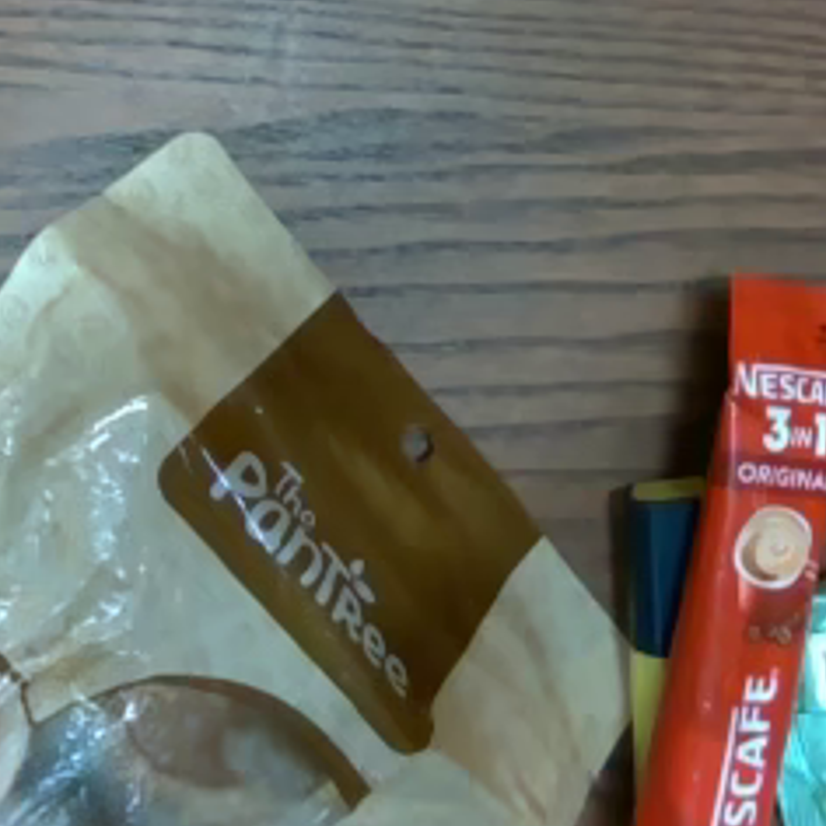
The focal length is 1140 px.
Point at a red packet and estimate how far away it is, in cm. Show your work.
Pixel: (757, 554)
Opposite edges: (672, 643), (800, 667)
Size in the image = √((800 − 672)² + (667 − 643)²) = 130 px
True size ≈ 2.6 cm
Depth = focal length × true size ÷ size in the image = 1140 × 2.6 ÷ 130 = 22.8 cm
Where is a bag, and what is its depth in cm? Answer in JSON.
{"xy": [190, 635], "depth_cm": 20.6}
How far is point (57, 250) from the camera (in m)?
0.202
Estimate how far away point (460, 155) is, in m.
0.235
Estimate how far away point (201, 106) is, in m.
0.228
